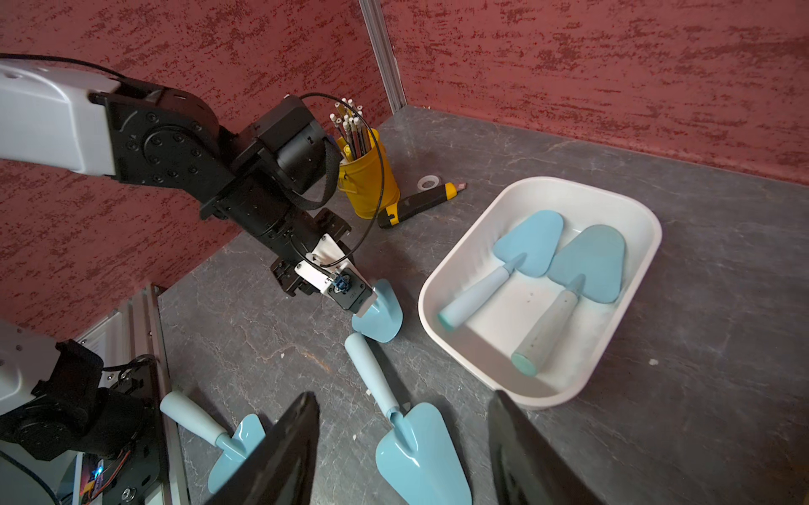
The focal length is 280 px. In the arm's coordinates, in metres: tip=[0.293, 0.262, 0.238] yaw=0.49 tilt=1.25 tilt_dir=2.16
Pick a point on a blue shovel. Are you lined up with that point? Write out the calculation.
Blue shovel: pixel (417, 456)
Going straight down, the gripper lands at: (475, 493)
Gap right in the picture ≈ -0.045 m
Gap up in the picture ≈ 0.023 m
Picture right, in the arm's axes = (cos(yaw), sin(yaw)) = (cos(0.49), sin(0.49)) = (0.882, 0.471)
Picture up, in the arm's axes = (-sin(yaw), cos(yaw)) = (-0.471, 0.882)
Move = gap right × picture right + gap up × picture up = -0.045 × (0.882, 0.471) + 0.023 × (-0.471, 0.882) = (-0.051, -0.001) m
New position = tip + move = (0.293, 0.262) + (-0.051, -0.001) = (0.242, 0.261) m
Length of the move = √((-0.051)² + (-0.001)²) = 0.051 m
Lined up (within 0.02 m)? 0.051 ≥ 0.02, so no
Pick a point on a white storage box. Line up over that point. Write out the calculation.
White storage box: pixel (481, 344)
Going straight down, the gripper lands at: (475, 493)
Gap right in the picture ≈ 0.030 m
Gap up in the picture ≈ 0.121 m
Picture right, in the arm's axes = (cos(yaw), sin(yaw)) = (cos(0.49), sin(0.49)) = (0.882, 0.471)
Picture up, in the arm's axes = (-sin(yaw), cos(yaw)) = (-0.471, 0.882)
Move = gap right × picture right + gap up × picture up = 0.030 × (0.882, 0.471) + 0.121 × (-0.471, 0.882) = (-0.031, 0.121) m
New position = tip + move = (0.293, 0.262) + (-0.031, 0.121) = (0.262, 0.383) m
Length of the move = √((-0.031)² + 0.121²) = 0.125 m
Lined up already (within 0.02 m)? 0.125 ≥ 0.02, so no
